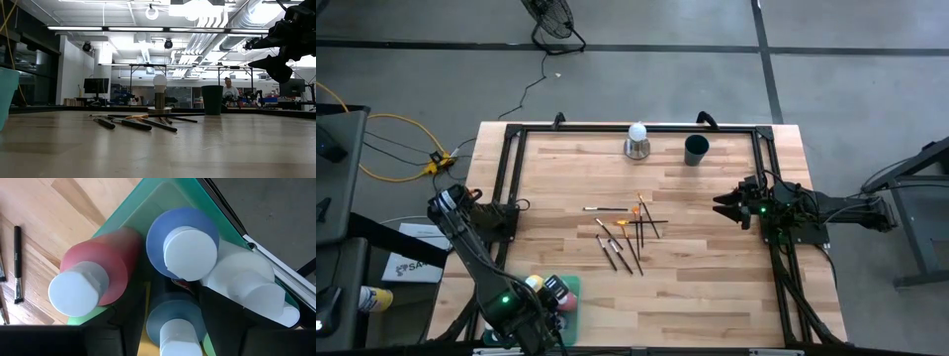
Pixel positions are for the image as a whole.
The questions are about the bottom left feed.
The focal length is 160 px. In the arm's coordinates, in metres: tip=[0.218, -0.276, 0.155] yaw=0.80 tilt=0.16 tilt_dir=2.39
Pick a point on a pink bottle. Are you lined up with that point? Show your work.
Pink bottle: at (106, 264)
Spot straight below the gripper: (173, 292)
Error right in the image ≈ -0.043 m
Error up in the image ≈ 0.023 m
Image right, in the arm's axes = (cos(yaw), sin(yaw)) = (cos(0.80), sin(0.80)) = (0.697, 0.717)
Image up, in the arm's axes = (-sin(yaw), cos(yaw)) = (-0.717, 0.697)
Move = error right × image right + error up × image up = -0.043 × (0.697, 0.717) + 0.023 × (-0.717, 0.697) = (-0.046, -0.015) m
Goal = tip + move = (0.218, -0.276) + (-0.046, -0.015) = (0.172, -0.291) m
Distance to move = √((-0.046)² + (-0.015)²) = 0.048 m
Lined up (within 0.02 m)? 0.048 ≥ 0.02, so no
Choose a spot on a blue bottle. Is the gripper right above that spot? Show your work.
Blue bottle: at (174, 319)
Spot straight below the gripper: (173, 292)
Error right in the image ≈ 0.000 m
Error up in the image ≈ -0.018 m
Image right, in the arm's axes = (cos(yaw), sin(yaw)) = (cos(0.80), sin(0.80)) = (0.697, 0.717)
Image up, in the arm's axes = (-sin(yaw), cos(yaw)) = (-0.717, 0.697)
Move = error right × image right + error up × image up = 0.000 × (0.697, 0.717) + (-0.018) × (-0.717, 0.697) = (0.013, -0.013) m
Goal = tip + move = (0.218, -0.276) + (0.013, -0.013) = (0.231, -0.289) m
Distance to move = √(0.013² + (-0.013)²) = 0.018 m
Lined up (within 0.02 m)? 0.018 < 0.02, so yes
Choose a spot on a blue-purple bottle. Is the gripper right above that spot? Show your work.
Blue-purple bottle: at (182, 239)
Spot straight below the gripper: (173, 292)
Error right in the image ≈ 0.003 m
Error up in the image ≈ 0.038 m
Image right, in the arm's axes = (cos(yaw), sin(yaw)) = (cos(0.80), sin(0.80)) = (0.697, 0.717)
Image up, in the arm's axes = (-sin(yaw), cos(yaw)) = (-0.717, 0.697)
Move = error right × image right + error up × image up = 0.003 × (0.697, 0.717) + 0.038 × (-0.717, 0.697) = (-0.025, 0.029) m
Goal = tip + move = (0.218, -0.276) + (-0.025, 0.029) = (0.193, -0.247) m
Distance to move = √((-0.025)² + 0.029²) = 0.038 m
Lined up (within 0.02 m)? 0.038 ≥ 0.02, so no
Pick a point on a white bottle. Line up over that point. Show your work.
White bottle: at (247, 279)
Spot straight below the gripper: (173, 292)
Error right in the image ≈ 0.043 m
Error up in the image ≈ 0.014 m
Image right, in the arm's axes = (cos(yaw), sin(yaw)) = (cos(0.80), sin(0.80)) = (0.697, 0.717)
Image up, in the arm's axes = (-sin(yaw), cos(yaw)) = (-0.717, 0.697)
Move = error right × image right + error up × image up = 0.043 × (0.697, 0.717) + 0.014 × (-0.717, 0.697) = (0.020, 0.041) m
Goal = tip + move = (0.218, -0.276) + (0.020, 0.041) = (0.238, -0.235) m
Distance to move = √(0.020² + 0.041²) = 0.046 m
Lined up already (within 0.02 m)? 0.046 ≥ 0.02, so no
